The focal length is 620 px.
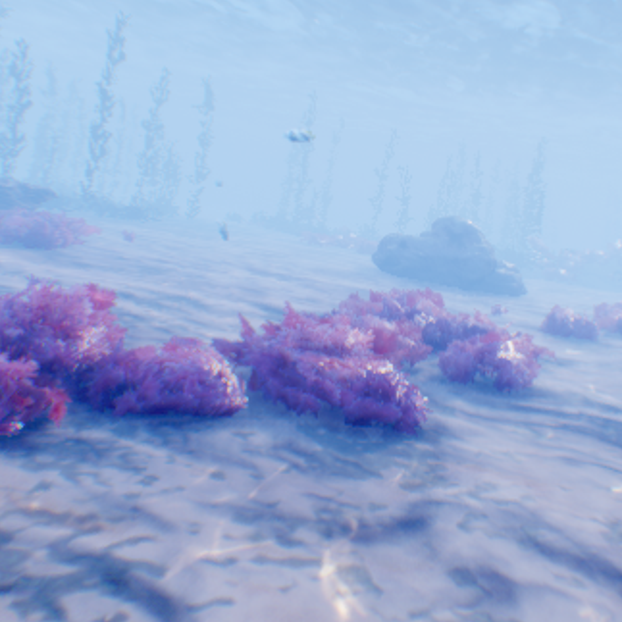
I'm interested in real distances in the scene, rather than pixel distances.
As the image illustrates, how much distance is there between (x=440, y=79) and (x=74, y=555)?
4478 cm

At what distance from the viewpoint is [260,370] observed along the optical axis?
567 centimetres

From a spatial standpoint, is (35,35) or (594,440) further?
(35,35)

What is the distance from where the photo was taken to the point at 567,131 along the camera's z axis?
52.6 meters

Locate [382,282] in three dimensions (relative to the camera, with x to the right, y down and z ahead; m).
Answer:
(2.13, -0.91, 17.53)

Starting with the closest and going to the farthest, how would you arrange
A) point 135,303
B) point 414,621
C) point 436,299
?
1. point 414,621
2. point 135,303
3. point 436,299

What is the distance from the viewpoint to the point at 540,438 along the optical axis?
569cm

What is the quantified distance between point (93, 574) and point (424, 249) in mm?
17779

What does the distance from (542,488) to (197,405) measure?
2.70 meters

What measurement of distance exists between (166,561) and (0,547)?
73 centimetres

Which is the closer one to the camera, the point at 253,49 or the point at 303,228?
the point at 303,228

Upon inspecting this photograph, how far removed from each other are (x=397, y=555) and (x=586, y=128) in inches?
2142

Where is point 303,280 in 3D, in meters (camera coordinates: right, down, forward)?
(-0.08, -0.84, 15.21)

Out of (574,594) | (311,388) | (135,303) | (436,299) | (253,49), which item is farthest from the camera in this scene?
(253,49)

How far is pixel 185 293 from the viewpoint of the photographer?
10887mm

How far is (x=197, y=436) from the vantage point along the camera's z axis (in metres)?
4.85

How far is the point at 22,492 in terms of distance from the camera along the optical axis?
12.5 ft

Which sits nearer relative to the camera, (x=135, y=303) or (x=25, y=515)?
(x=25, y=515)

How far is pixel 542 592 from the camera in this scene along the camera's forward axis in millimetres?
3282

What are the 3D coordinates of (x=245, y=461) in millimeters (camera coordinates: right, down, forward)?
(-389, 968, 4504)

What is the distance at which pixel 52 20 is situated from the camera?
48582 mm

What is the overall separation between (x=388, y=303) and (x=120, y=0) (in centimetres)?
3814

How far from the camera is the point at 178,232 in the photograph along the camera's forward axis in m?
24.7
